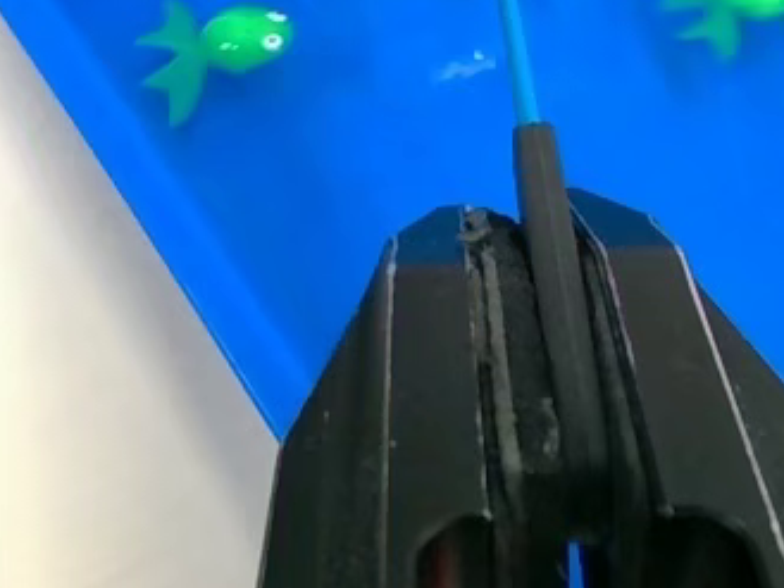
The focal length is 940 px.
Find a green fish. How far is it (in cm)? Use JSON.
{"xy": [244, 39], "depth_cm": 24.1}
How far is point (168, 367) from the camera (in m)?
0.220
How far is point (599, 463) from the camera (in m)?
0.063
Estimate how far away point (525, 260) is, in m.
0.078
